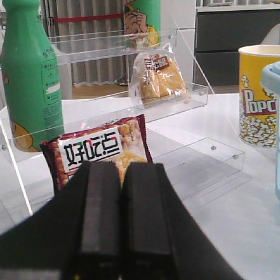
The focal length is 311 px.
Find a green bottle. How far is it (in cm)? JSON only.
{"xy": [30, 70], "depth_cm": 35.3}
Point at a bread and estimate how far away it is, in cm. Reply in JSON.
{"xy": [157, 77], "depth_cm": 50.6}
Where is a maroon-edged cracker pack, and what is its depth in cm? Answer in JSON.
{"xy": [100, 149], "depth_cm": 37.4}
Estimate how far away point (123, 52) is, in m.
0.522
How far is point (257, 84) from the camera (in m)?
0.559
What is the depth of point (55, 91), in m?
0.379
